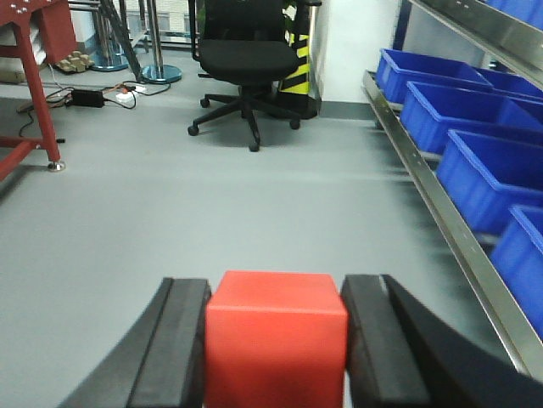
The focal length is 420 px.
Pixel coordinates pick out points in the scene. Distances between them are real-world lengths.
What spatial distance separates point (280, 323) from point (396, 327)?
1.00 inches

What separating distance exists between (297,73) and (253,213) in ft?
3.586

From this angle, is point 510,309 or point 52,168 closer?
point 510,309

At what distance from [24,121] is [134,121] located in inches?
22.80

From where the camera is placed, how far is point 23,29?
159.8 cm

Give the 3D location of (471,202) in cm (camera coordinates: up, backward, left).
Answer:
(-4.0, -124.0, -58.9)

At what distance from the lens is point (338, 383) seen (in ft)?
0.324

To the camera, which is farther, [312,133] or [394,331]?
[312,133]

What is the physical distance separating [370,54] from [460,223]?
141.9 cm

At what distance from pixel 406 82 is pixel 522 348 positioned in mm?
1269

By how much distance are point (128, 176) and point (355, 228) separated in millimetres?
1054

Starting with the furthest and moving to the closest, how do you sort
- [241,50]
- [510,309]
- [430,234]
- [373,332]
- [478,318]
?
[241,50]
[430,234]
[478,318]
[510,309]
[373,332]

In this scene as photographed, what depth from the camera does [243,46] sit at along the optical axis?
7.258 feet

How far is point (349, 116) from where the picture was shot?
256.9 cm

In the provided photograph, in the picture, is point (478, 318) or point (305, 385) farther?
point (478, 318)

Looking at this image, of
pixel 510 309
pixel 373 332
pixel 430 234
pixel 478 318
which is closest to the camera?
pixel 373 332

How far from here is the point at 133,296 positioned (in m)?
1.369

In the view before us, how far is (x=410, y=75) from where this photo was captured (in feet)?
6.191

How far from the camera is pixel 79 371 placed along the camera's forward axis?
3.769 ft

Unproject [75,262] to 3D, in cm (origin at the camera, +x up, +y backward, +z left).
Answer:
(-25.5, -147.8, 68.2)

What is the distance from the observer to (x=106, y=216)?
1.693 m

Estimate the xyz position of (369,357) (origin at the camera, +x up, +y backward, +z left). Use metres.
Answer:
(-0.033, -0.083, -0.020)

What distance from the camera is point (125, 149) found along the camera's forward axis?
215.0 cm
